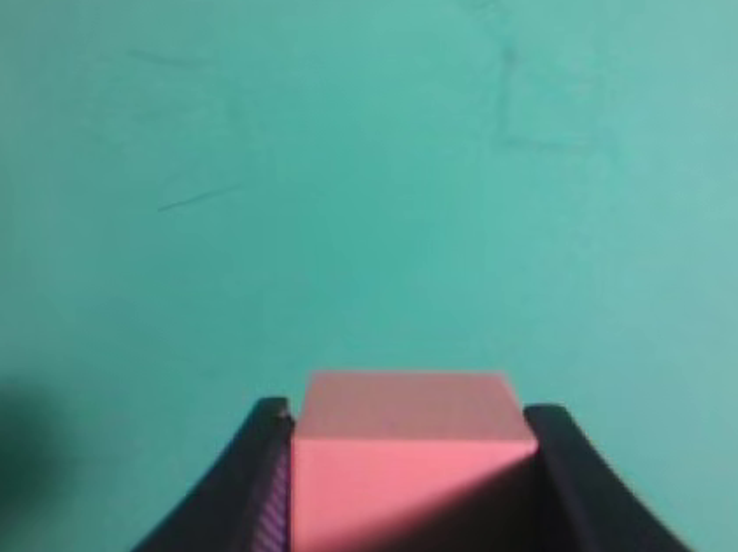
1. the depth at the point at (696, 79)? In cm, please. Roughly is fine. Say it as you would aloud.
Twenty-seven centimetres
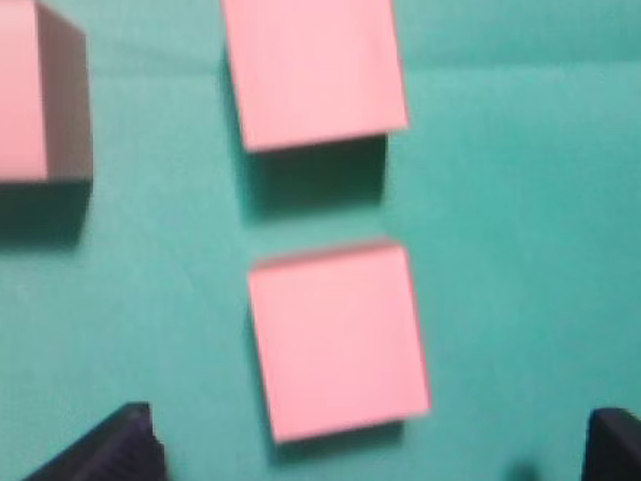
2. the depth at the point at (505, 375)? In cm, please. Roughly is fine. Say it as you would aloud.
Sixteen centimetres
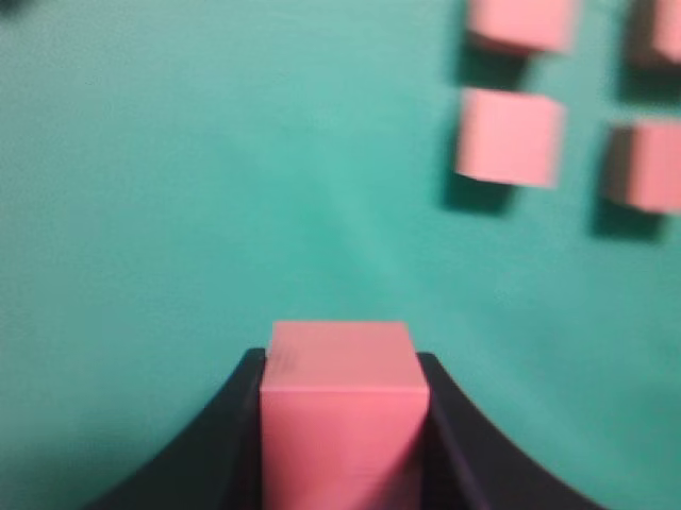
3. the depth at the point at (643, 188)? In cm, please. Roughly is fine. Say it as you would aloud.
Nineteen centimetres
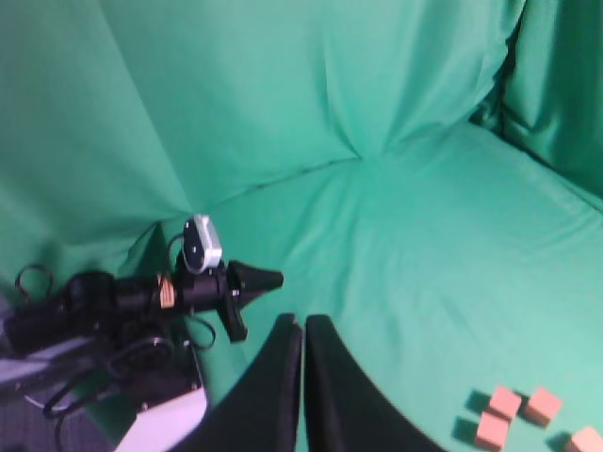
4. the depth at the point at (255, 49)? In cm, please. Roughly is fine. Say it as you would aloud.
Seventy-three centimetres
